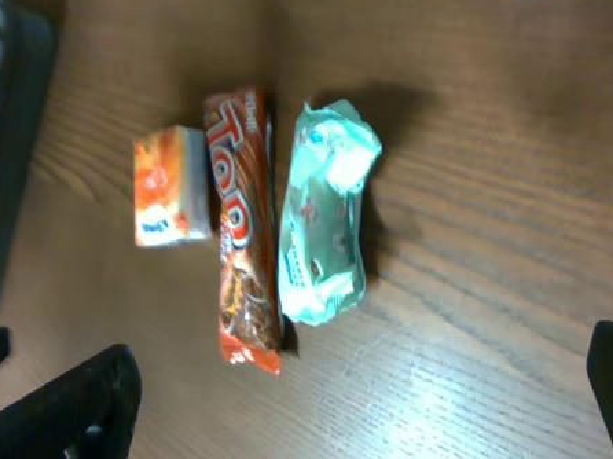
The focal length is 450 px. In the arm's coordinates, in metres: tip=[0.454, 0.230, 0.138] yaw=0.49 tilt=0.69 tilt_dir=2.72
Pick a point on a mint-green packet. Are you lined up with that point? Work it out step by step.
Mint-green packet: at (337, 147)
Where the gripper would land if it went straight down: (480, 305)
Error right in the image ≈ -0.057 m
Error up in the image ≈ 0.076 m
Image right, in the arm's axes = (cos(yaw), sin(yaw)) = (cos(0.49), sin(0.49)) = (0.882, 0.471)
Image up, in the arm's axes = (-sin(yaw), cos(yaw)) = (-0.471, 0.882)
Move = error right * image right + error up * image up = -0.057 * (0.882, 0.471) + 0.076 * (-0.471, 0.882) = (-0.086, 0.040) m
New position = tip + move = (0.454, 0.230) + (-0.086, 0.040) = (0.368, 0.270) m
Length of the move = sqrt((-0.086)^2 + 0.040^2) = 0.095 m
Lined up (within 0.02 m)? 0.095 >= 0.02, so no
